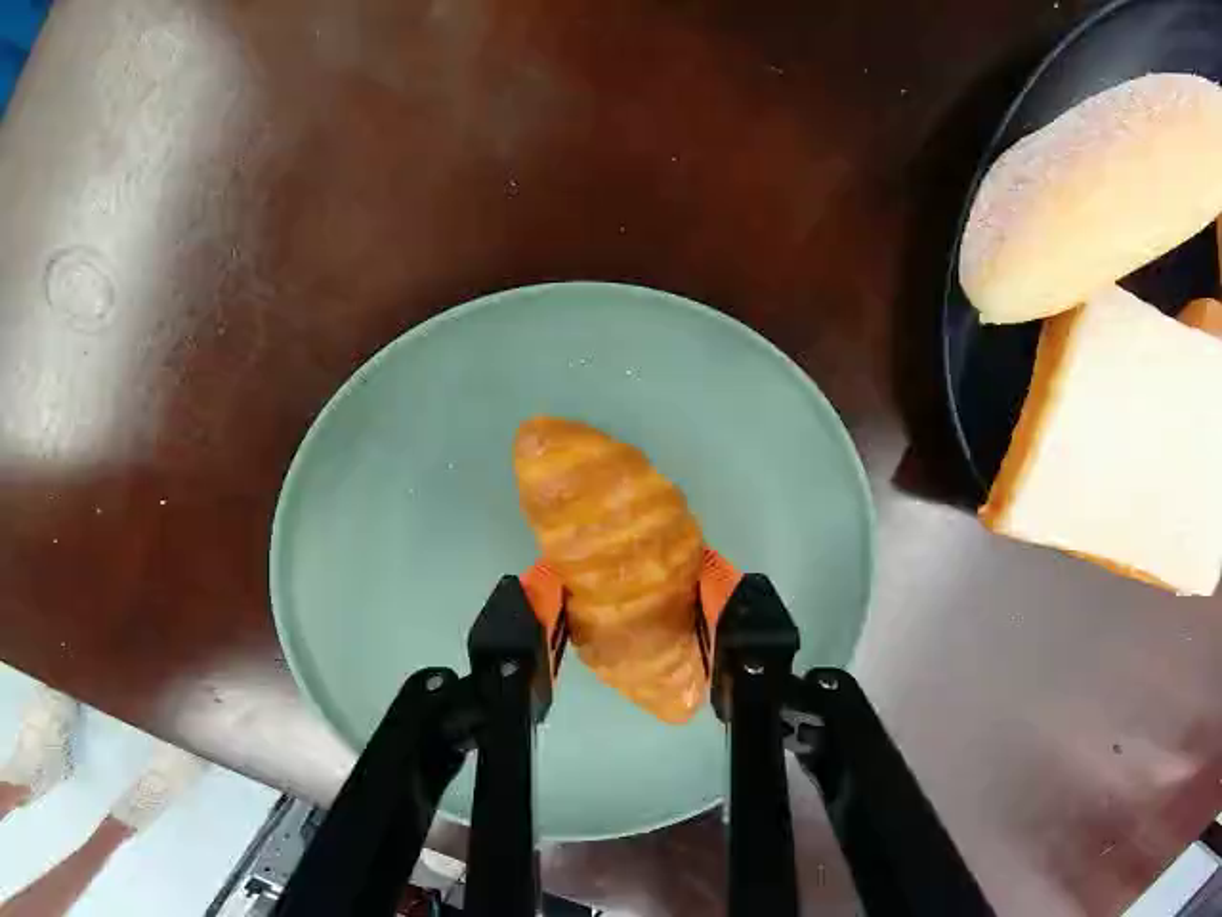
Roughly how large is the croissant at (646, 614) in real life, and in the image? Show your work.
True size: about 12.0 cm
Opposite edges: (575, 423), (685, 718)
Size in the image = sqrt((685 - 575)^2 + (718 - 423)^2) = 315 px
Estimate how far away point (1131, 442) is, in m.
0.18
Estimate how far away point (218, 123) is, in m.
0.16
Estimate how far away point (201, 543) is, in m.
0.19
